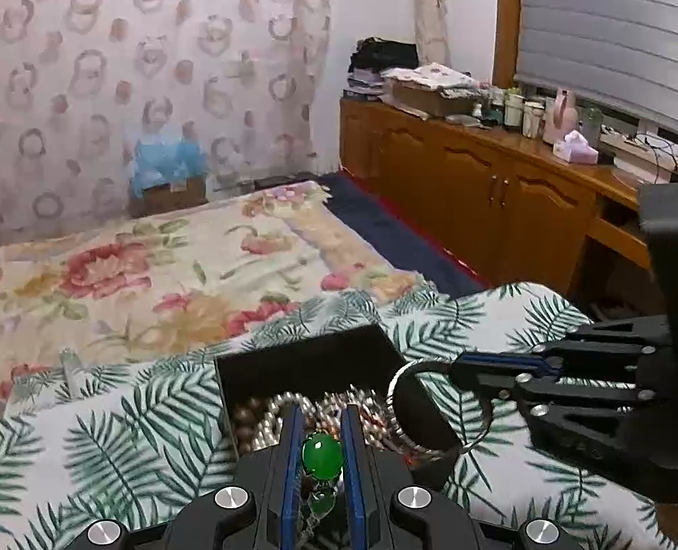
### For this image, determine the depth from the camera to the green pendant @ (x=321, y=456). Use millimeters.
107 millimeters

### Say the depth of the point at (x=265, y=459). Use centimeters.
9.3 centimeters

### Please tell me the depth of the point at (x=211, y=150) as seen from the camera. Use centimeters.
196.0 centimeters

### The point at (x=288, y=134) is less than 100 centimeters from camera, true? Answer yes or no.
no

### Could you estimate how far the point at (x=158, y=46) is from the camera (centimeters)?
159.3 centimeters

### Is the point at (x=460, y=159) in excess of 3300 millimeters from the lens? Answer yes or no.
no

